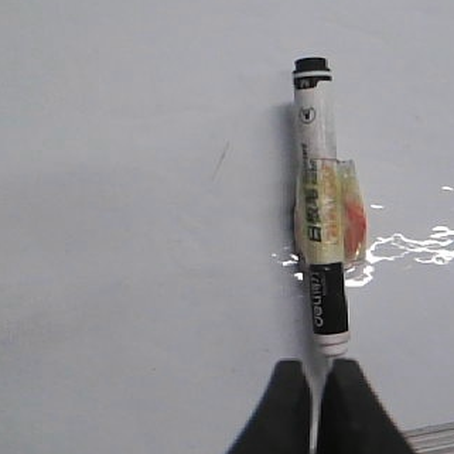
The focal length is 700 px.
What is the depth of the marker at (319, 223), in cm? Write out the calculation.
Real size ≈ 11.6 cm
Edges: (311, 58), (327, 356)
Size in the image = √((327 − 311)² + (356 − 58)²) = 298 px
Distance = focal length × real size ÷ size in the image = 700 × 11.6 ÷ 298 = 27.2 cm
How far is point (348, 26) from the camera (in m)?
0.30
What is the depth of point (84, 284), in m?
0.28
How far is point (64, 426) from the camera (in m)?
0.28
